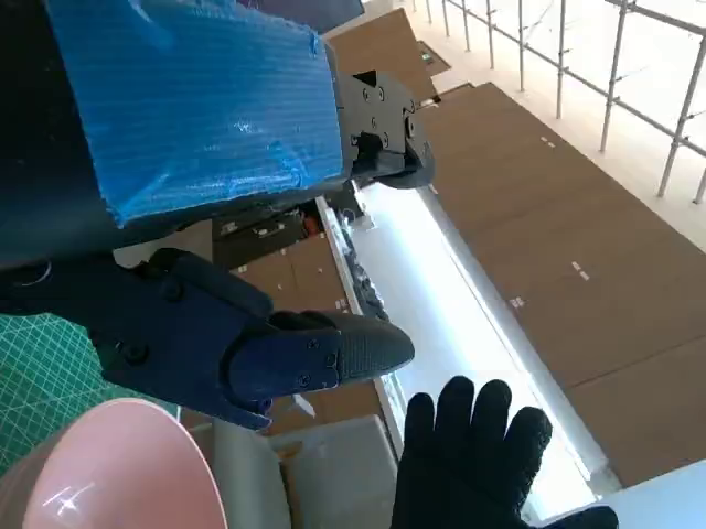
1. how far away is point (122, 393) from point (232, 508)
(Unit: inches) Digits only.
36.1
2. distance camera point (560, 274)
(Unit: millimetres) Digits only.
2128
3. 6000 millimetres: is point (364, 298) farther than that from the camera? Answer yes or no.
no
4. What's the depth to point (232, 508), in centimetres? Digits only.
117.7
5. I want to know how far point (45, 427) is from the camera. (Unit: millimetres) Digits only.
334
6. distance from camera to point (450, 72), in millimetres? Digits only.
4322
